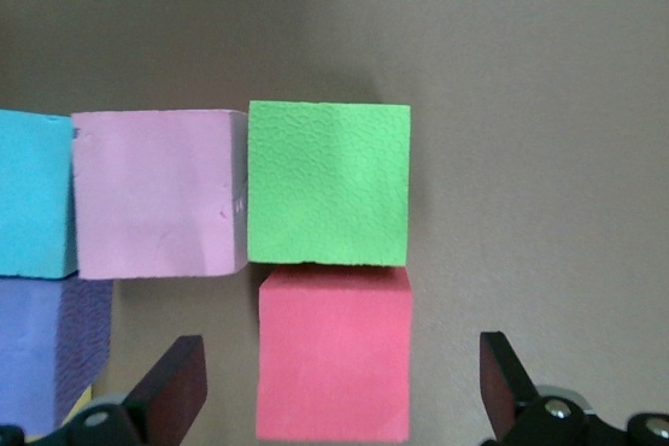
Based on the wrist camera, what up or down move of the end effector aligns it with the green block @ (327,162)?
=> up 0.061 m
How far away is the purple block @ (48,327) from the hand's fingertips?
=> 0.113 m
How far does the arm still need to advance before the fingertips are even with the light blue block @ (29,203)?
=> 0.015 m
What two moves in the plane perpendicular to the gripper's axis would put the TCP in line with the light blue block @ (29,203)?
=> left 0.117 m, up 0.046 m
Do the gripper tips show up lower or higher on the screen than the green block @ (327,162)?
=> lower
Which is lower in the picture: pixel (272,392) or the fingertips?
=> pixel (272,392)
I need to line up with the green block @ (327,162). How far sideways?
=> left 0.007 m
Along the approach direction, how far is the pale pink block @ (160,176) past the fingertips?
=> 0.018 m
